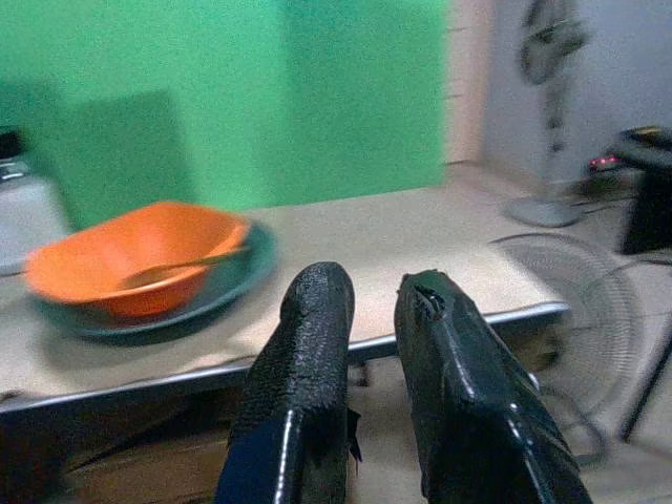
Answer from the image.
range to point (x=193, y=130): 22.9 in
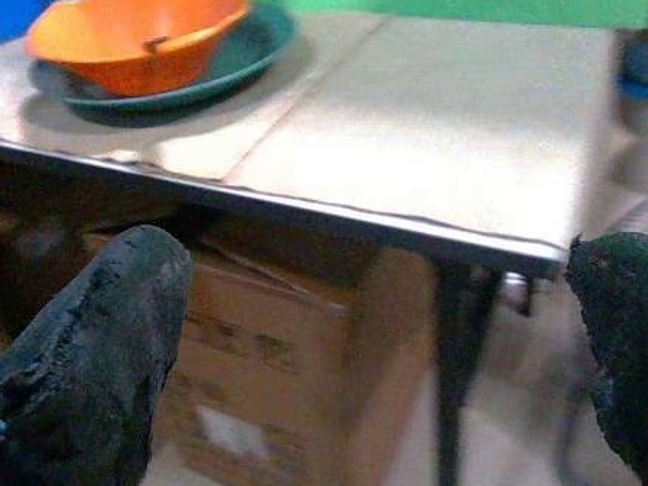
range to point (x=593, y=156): 15.3 in
